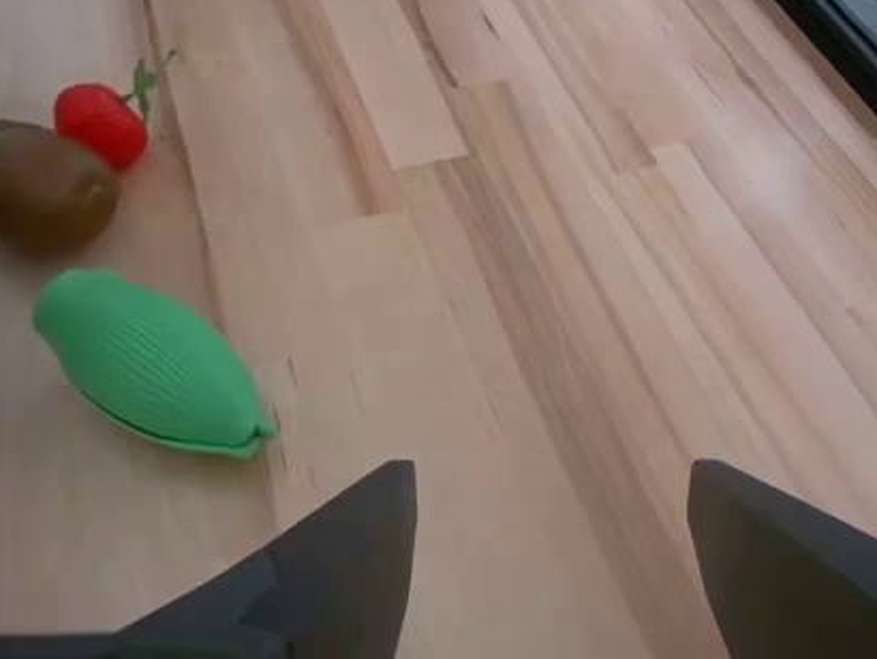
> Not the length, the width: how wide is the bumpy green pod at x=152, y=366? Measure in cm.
Somewhere near 4.5 centimetres.
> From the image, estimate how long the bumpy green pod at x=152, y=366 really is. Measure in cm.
It comes to about 9.3 centimetres.
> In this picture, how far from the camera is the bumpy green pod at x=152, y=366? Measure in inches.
The depth is 9.4 inches.
